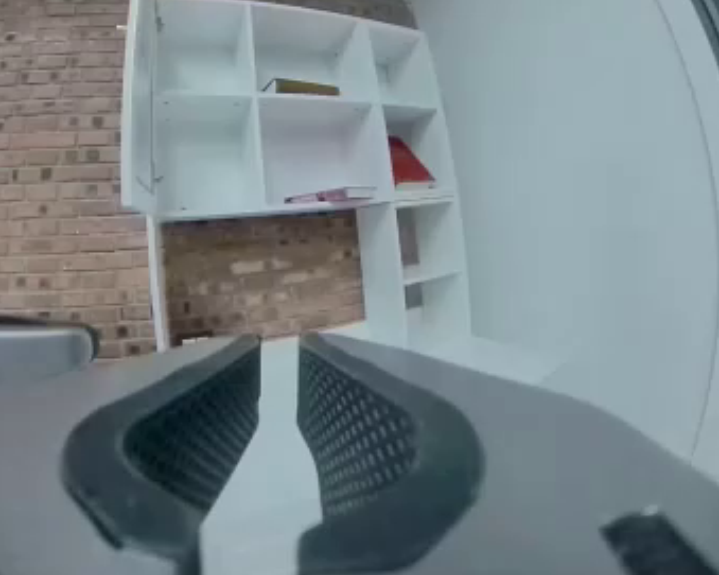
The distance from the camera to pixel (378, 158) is 958mm.
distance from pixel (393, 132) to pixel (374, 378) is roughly 1258mm
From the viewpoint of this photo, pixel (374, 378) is 98mm away.
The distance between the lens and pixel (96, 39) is 642mm.
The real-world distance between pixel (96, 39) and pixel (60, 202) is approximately 620mm.
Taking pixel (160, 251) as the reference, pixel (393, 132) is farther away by 276mm.
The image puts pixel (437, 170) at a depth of 1116mm.
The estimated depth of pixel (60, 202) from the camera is 714mm.
